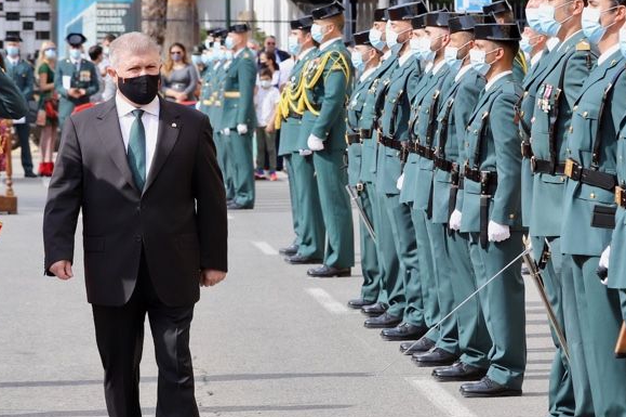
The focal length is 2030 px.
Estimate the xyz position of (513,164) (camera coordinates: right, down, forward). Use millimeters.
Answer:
(1058, -234, 10701)

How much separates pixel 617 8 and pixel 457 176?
269 cm

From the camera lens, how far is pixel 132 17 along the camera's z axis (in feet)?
108

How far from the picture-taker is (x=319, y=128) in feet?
54.9

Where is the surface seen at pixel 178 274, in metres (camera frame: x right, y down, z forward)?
(-0.56, 0.28, 8.52)

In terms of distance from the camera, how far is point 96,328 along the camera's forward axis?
8.45m

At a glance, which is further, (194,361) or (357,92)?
(357,92)

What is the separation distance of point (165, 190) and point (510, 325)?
304cm

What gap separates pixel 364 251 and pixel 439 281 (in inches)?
106

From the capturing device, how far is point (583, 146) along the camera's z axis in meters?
8.70

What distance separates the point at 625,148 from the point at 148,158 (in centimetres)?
201

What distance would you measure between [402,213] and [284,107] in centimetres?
463

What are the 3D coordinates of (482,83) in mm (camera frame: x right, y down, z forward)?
(954, -699, 11380)

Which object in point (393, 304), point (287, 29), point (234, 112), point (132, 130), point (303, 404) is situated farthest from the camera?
point (287, 29)

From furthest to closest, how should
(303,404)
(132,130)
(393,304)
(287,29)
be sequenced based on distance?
(287,29), (393,304), (303,404), (132,130)

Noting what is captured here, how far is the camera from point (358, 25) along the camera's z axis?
130 ft

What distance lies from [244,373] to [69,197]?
141 inches

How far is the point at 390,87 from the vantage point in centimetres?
1378

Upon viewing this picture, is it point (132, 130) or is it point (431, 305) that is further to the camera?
point (431, 305)

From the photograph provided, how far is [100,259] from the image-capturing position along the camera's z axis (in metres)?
8.50

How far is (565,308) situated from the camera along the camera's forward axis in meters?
9.07

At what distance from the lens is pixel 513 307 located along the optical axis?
1088cm

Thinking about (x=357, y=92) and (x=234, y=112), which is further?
(x=234, y=112)
